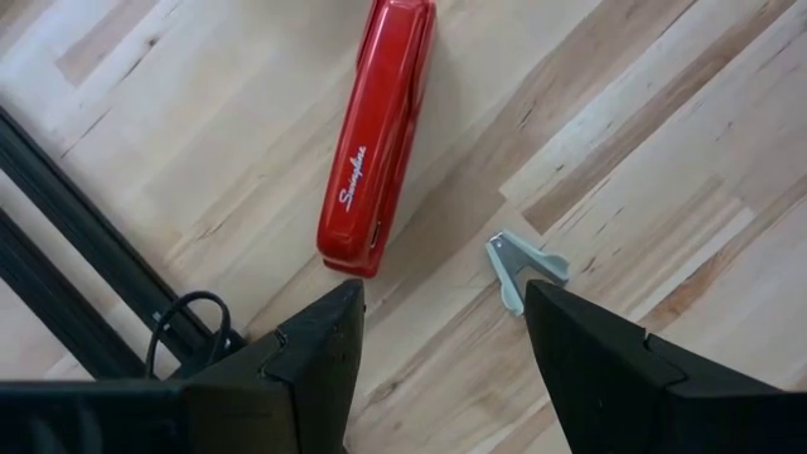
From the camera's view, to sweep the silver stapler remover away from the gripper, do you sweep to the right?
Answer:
Yes.
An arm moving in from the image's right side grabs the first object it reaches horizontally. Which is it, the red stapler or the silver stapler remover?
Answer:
The silver stapler remover.
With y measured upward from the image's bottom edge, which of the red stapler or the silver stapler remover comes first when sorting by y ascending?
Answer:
The silver stapler remover.
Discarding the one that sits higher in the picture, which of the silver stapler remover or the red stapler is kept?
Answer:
The silver stapler remover.
